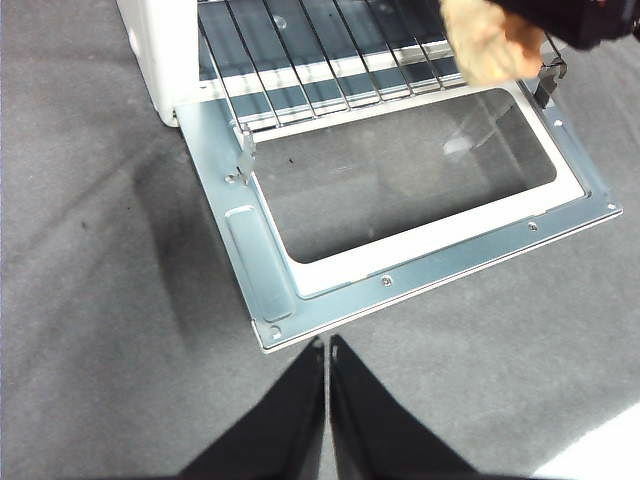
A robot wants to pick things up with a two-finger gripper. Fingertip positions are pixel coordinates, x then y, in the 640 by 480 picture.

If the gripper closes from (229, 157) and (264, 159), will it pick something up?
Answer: Yes

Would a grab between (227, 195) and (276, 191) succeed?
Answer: No

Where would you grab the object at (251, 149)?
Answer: [[223, 164], [270, 161]]

